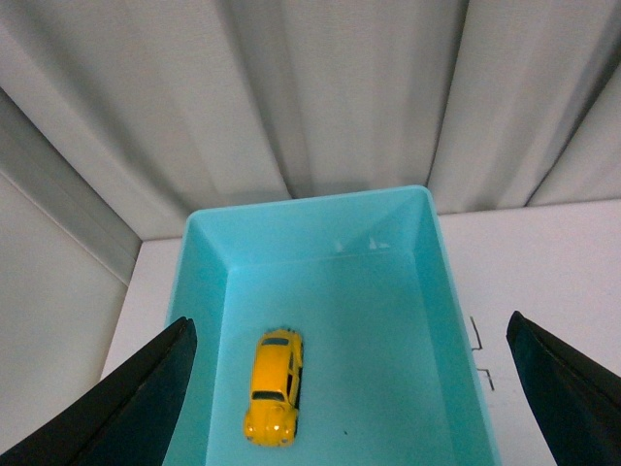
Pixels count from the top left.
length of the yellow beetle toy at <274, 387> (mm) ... 102
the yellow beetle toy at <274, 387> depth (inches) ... 13.1
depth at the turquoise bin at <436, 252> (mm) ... 344
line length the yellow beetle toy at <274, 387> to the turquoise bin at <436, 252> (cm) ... 18.5
